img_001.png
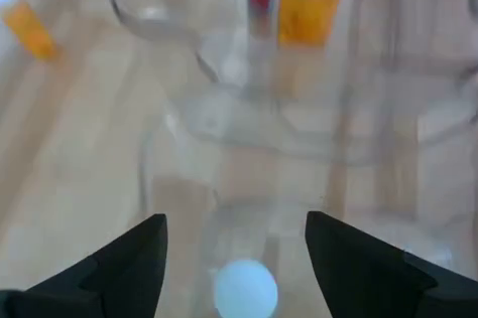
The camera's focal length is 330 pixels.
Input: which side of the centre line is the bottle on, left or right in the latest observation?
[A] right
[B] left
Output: [B] left
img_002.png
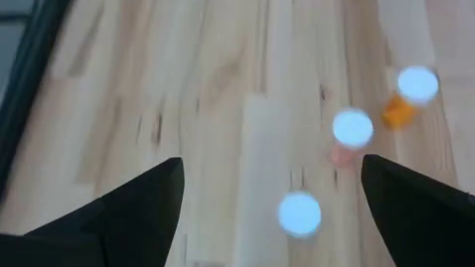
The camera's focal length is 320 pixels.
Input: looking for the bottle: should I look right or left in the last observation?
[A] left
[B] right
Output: [B] right
